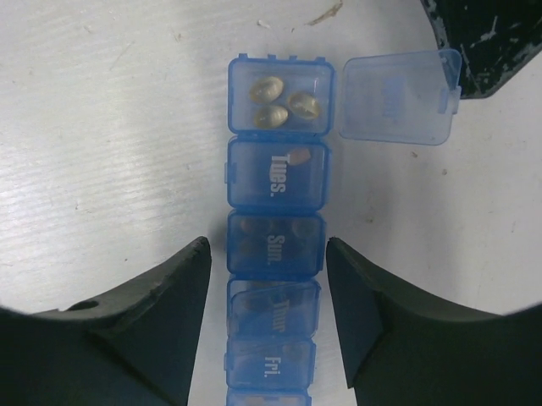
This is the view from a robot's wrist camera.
1. If you measured from the camera, would the spot at pixel (62, 164) or the spot at pixel (129, 355) be closer?
[a] the spot at pixel (62, 164) [b] the spot at pixel (129, 355)
[b] the spot at pixel (129, 355)
2. Which of the spot at pixel (93, 64) or the spot at pixel (112, 372) is the shorter distance from the camera?
[a] the spot at pixel (112, 372) [b] the spot at pixel (93, 64)
[a] the spot at pixel (112, 372)
3. Please tell me the depth of the spot at pixel (161, 214) as seen from the camera.
[a] 82 mm [b] 151 mm
[b] 151 mm
4. Tell me if the spot at pixel (402, 192) is beyond 100 mm from the camera.
[a] Yes [b] No
[a] Yes
